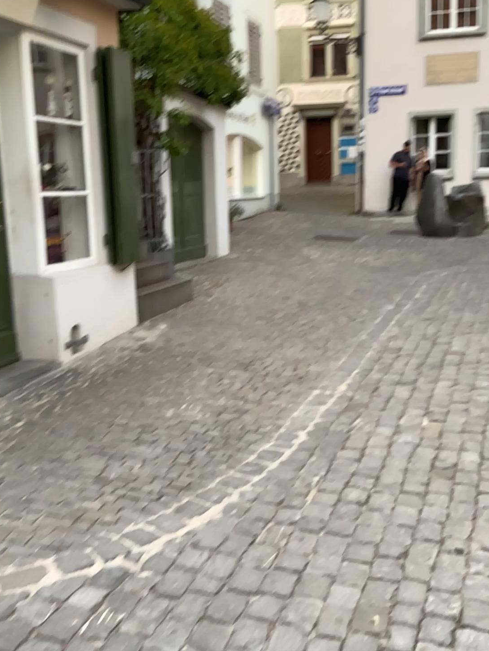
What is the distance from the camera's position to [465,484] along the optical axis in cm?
330

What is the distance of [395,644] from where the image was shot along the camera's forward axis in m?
2.20

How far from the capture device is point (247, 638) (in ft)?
7.41

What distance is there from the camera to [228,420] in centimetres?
421

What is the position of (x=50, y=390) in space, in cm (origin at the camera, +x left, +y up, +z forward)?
(127, -42, 471)

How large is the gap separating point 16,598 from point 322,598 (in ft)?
3.44

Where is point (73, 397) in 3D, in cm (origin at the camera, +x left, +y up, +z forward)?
(109, -46, 460)

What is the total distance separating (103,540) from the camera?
2.85 metres

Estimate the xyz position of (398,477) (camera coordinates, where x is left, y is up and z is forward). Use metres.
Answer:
(-0.73, -0.72, 3.39)

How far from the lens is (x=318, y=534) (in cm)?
288

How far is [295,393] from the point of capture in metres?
4.71

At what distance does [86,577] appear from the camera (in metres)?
2.60

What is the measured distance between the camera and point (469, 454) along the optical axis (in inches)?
144

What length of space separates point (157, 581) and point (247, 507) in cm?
65
